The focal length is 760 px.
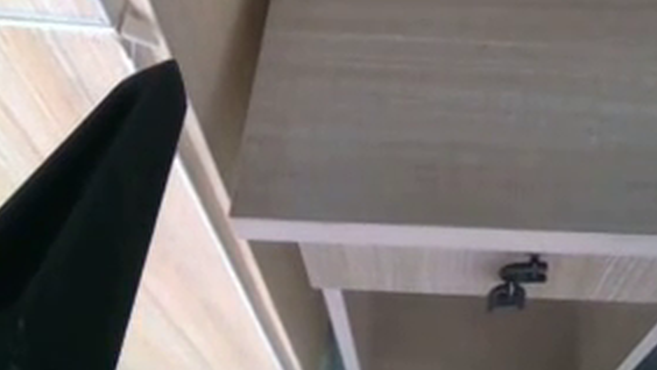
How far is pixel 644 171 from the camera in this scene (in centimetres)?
42.0

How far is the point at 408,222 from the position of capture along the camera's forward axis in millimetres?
415

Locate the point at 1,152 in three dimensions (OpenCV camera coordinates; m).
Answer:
(-0.198, -0.021, 0.490)

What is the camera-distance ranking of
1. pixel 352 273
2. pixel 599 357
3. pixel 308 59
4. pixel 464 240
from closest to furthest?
1. pixel 464 240
2. pixel 308 59
3. pixel 352 273
4. pixel 599 357

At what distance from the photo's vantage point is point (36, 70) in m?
0.397

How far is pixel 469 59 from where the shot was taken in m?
0.465

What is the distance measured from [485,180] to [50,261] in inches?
13.88

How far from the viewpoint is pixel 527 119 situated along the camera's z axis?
441mm

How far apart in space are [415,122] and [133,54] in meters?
0.162

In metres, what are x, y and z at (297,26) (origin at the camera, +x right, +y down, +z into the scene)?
(-0.020, -0.100, 0.485)

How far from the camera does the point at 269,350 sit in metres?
0.796

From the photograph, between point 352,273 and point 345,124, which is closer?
point 345,124

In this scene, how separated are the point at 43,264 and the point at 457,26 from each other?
415 millimetres

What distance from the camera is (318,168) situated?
436mm

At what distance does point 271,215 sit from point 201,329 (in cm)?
36.6

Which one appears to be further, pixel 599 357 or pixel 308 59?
pixel 599 357

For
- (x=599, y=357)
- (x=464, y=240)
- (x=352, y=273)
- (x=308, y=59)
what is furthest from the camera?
(x=599, y=357)

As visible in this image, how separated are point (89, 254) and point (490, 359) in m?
0.921

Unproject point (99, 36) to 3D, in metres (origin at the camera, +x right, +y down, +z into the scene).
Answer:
(-0.105, -0.069, 0.360)

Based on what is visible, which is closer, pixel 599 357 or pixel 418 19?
pixel 418 19

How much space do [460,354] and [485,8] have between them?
590 mm

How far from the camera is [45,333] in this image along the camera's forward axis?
90mm

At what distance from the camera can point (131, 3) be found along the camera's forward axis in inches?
14.18
